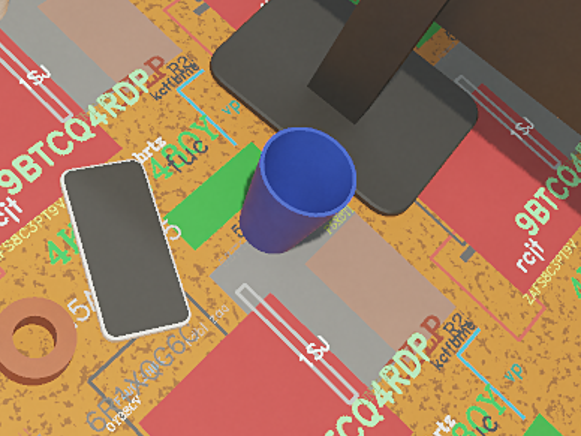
Please verify whether the lens is less than 76 centimeters from the spot at pixel 472,74. Write 1 for yes and 0 for no. Answer: 0
Depth estimate for the spot at pixel 273,116, please. In centimetres, please. Answer: Its depth is about 87.2 centimeters.
For this image, determine the depth of the spot at pixel 151,306. In centimetres, please. Answer: That's 76.1 centimeters.
Can you tell how far the spot at pixel 491,15 is from the camera? In centimetres, please. Answer: I'd say 76.4 centimeters.
Roughly how far is the spot at pixel 418,249 from the spot at pixel 273,116 in the actual scene? In centimetres, please. Answer: Around 16.9 centimeters.
I'd like the distance from the camera to the spot at pixel 5,312. In centimetres, please. Answer: 71.0 centimeters from the camera.
What's the depth to the spot at pixel 418,249? In centimetres, please. Answer: That's 87.2 centimeters.
